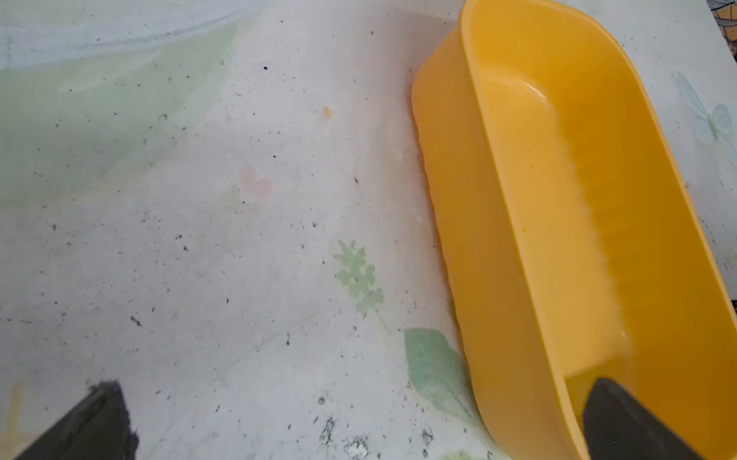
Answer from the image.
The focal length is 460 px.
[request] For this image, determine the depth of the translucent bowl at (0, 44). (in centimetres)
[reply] About 17.4 centimetres.
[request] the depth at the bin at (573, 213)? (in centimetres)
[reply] About 33.2 centimetres.
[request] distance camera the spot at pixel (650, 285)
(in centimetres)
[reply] About 31.2 centimetres.
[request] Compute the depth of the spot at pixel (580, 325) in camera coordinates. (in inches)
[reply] About 12.3 inches.
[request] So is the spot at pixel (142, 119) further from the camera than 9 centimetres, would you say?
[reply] Yes.
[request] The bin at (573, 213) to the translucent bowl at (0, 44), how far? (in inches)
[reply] About 13.2 inches.
